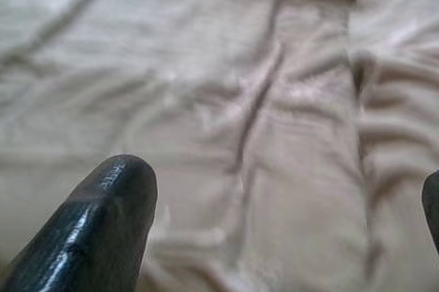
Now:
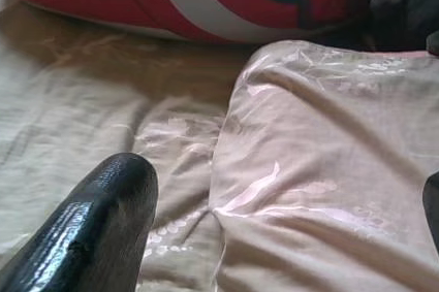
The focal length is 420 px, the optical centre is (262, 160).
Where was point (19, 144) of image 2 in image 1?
[187, 15]
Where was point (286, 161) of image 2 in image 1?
[422, 17]
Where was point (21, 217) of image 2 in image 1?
[198, 62]
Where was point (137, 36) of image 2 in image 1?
out of view
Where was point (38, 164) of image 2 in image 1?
[205, 29]
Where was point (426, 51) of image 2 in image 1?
out of view
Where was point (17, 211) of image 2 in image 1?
[194, 58]
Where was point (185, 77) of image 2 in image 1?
out of view
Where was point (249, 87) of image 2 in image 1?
out of view
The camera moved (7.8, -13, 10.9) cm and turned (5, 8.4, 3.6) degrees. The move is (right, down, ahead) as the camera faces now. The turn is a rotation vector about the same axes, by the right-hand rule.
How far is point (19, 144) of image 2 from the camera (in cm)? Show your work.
Match in image 1: (187, 15)
Lens distortion: small
With the camera's turn undone = (187, 15) rotated by (-5, -8.4, -3.6) degrees = (116, 57)
Parallax in x = 116 − 19 = 97 px
Pixels from centre = 116 − 262 = -146 px
Depth = (focal length × move right − pixels from centre × move ahead) ÷ parallax = (420 × 7.8 − (-146) × 10.9) ÷ 97 = (3276 − (-1591.4)) ÷ 97 = 4867.4 ÷ 97 = 50.2 cm
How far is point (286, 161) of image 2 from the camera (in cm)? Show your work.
Match in image 1: (422, 17)
Lens distortion: small
With the camera's turn undone = (422, 17) rotated by (-5, -8.4, -3.6) degrees = (344, 55)
Parallax in y = 55 − 161 = -106 px
Pixels from centre = 55 − 160 = -105 px
Depth = (focal length × move down − pixels from centre × move ahead) ÷ parallax = (420 × (-13) − (-105) × 10.9) ÷ (-106) = (-5460 − (-1144.5)) ÷ (-106) = -4315.5 ÷ (-106) = 40.7 cm
